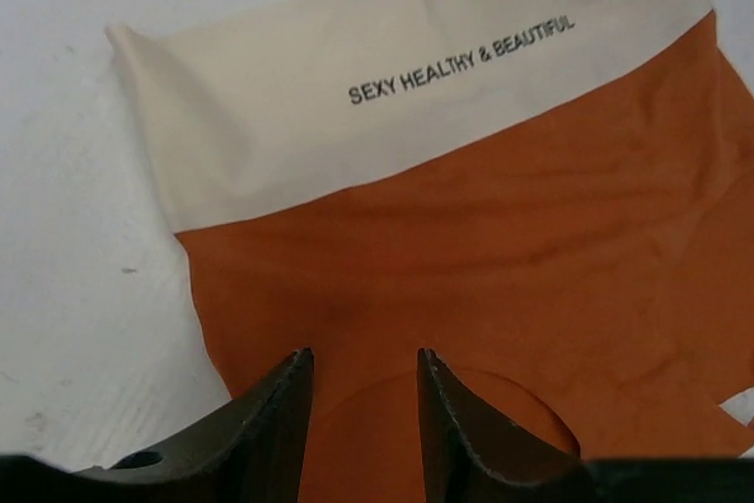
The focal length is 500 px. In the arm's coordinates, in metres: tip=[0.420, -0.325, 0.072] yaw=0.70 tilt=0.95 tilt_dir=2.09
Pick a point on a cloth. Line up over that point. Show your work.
Cloth: at (360, 362)
Spot straight below the gripper: (339, 345)
Gap right in the image ≈ 0.009 m
Gap up in the image ≈ -0.006 m
Image right, in the arm's axes = (cos(yaw), sin(yaw)) = (cos(0.70), sin(0.70)) = (0.765, 0.644)
Image up, in the arm's axes = (-sin(yaw), cos(yaw)) = (-0.644, 0.765)
Move = gap right * image right + gap up * image up = 0.009 * (0.765, 0.644) + (-0.006) * (-0.644, 0.765) = (0.011, 0.001) m
New position = tip + move = (0.420, -0.325) + (0.011, 0.001) = (0.431, -0.324) m
Distance to move = sqrt(0.011^2 + 0.001^2) = 0.011 m
Lined up to begin with (within 0.02 m)? 0.011 < 0.02, so yes
